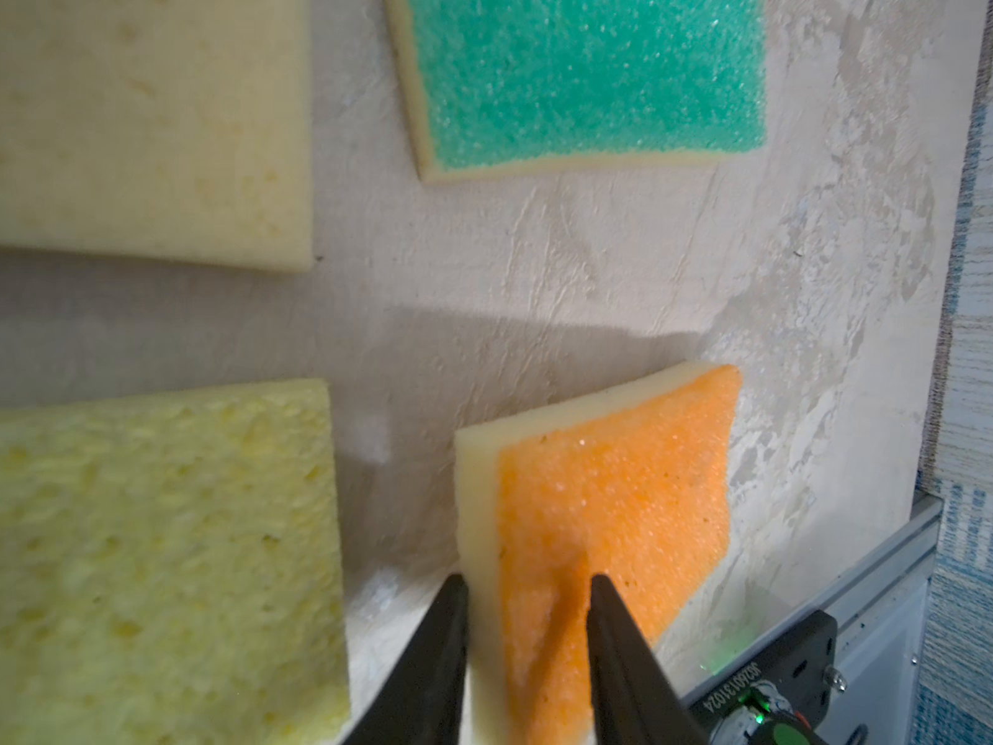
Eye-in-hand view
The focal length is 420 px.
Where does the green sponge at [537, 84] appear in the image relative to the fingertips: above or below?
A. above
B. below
A. above
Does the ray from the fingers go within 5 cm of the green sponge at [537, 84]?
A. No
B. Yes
A. No
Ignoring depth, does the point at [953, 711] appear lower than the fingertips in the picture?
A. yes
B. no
A. yes
